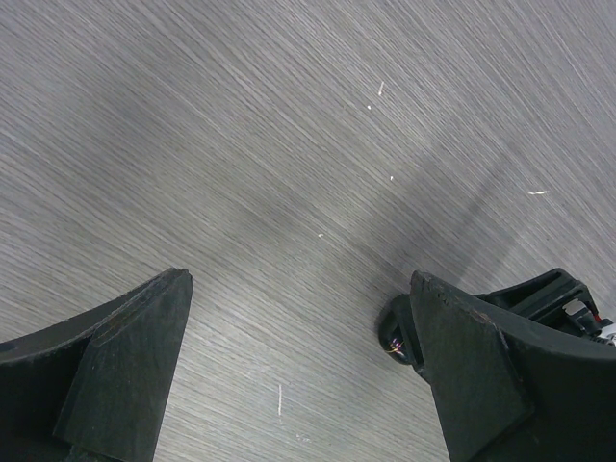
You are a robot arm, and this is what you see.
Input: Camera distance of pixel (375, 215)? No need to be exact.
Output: ~29 centimeters
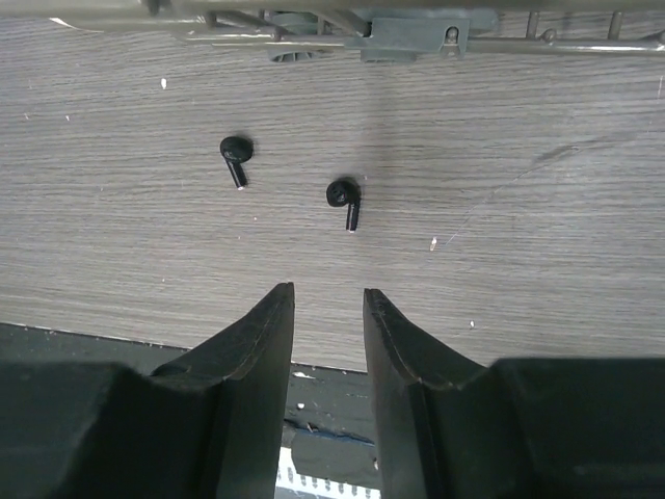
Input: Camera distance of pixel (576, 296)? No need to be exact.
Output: ~22 centimeters
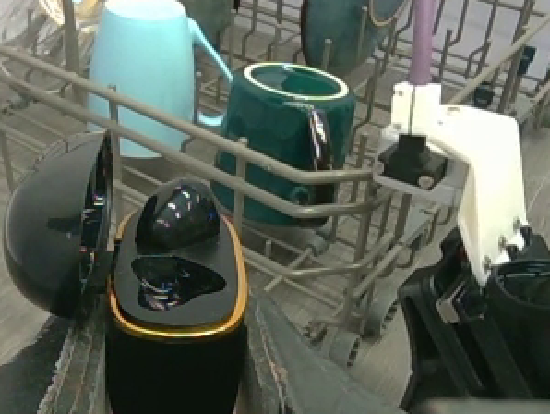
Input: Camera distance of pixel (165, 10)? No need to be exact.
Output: ~51 centimeters
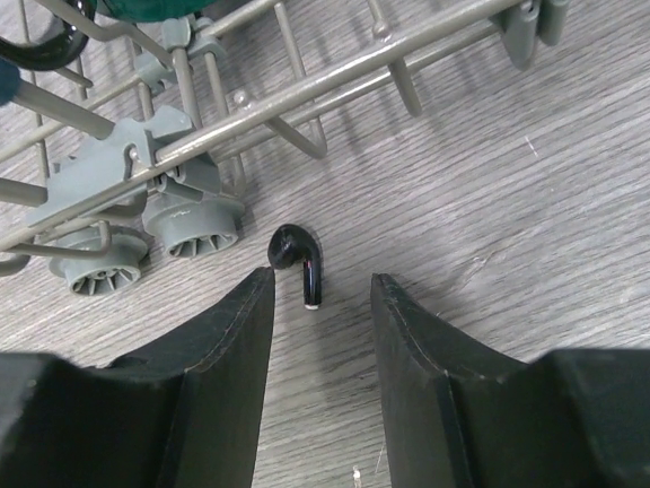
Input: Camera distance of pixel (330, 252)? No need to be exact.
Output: ~16 centimeters
